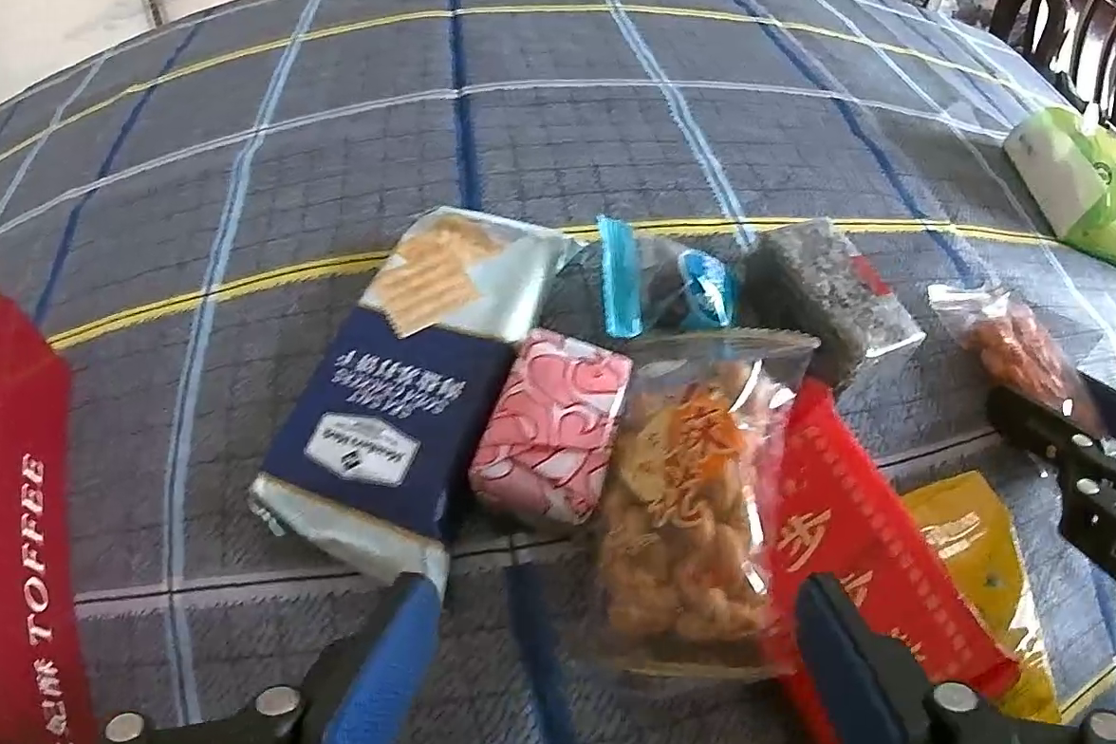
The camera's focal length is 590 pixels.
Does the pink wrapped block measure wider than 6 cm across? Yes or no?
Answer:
No
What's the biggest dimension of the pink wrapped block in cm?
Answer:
5.0
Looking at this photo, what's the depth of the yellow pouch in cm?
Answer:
15.3
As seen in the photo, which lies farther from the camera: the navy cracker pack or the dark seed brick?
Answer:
dark seed brick
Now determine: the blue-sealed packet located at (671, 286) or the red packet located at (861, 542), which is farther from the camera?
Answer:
blue-sealed packet
